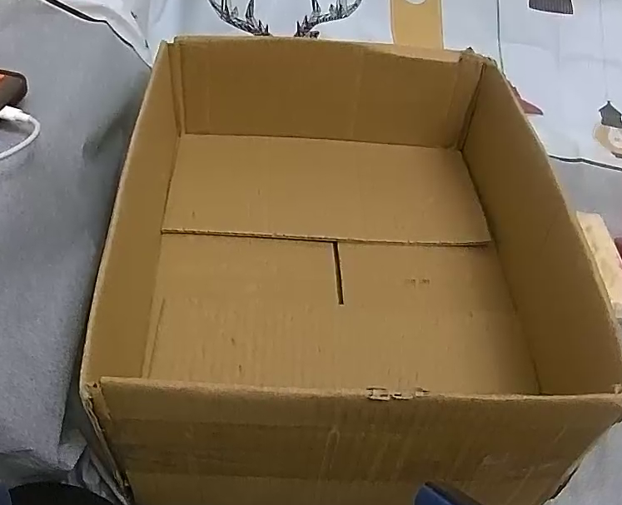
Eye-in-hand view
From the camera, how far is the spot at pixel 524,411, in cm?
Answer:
Approximately 28.6 cm.
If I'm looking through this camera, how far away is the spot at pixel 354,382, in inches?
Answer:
Approximately 15.6 in.
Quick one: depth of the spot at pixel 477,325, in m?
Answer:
Approximately 0.437 m.
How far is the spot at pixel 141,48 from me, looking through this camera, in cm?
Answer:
Approximately 54.2 cm.
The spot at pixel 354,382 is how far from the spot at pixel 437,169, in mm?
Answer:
Approximately 243 mm.
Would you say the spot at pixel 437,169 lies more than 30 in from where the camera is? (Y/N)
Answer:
N.
